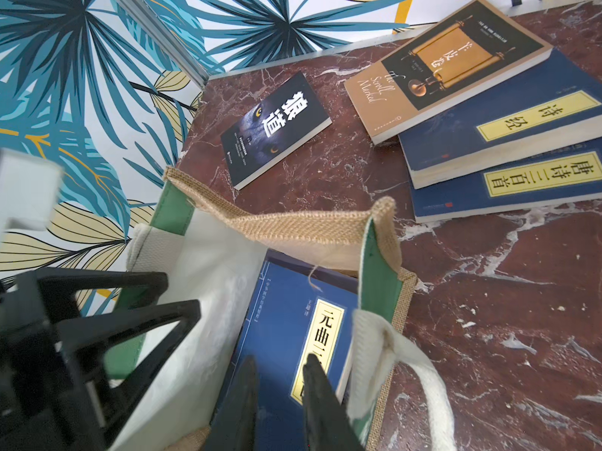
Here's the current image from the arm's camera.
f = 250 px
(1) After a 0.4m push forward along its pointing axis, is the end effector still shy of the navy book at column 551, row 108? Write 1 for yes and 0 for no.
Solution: 0
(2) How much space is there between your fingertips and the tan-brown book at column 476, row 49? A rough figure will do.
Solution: 0.45m
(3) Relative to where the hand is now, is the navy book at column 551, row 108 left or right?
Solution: Right
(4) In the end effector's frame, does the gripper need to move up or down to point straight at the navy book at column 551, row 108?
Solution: Up
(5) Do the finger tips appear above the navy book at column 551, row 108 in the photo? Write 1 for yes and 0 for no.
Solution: 0
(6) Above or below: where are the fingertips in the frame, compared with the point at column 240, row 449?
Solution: Above
